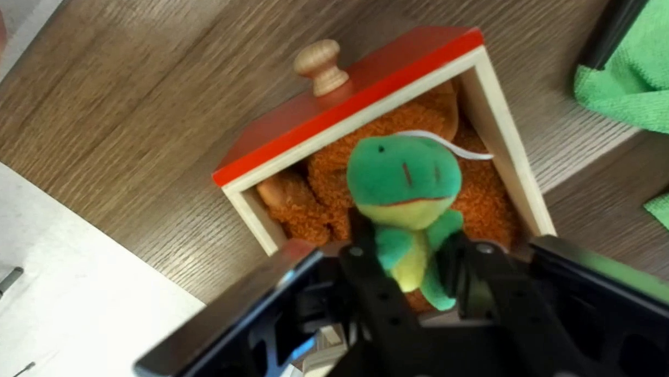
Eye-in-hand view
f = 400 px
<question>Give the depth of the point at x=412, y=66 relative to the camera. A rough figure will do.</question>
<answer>14 cm.</answer>
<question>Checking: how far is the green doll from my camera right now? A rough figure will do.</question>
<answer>14 cm.</answer>
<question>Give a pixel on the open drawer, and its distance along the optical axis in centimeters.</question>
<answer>x=340, y=121, 15 cm</answer>
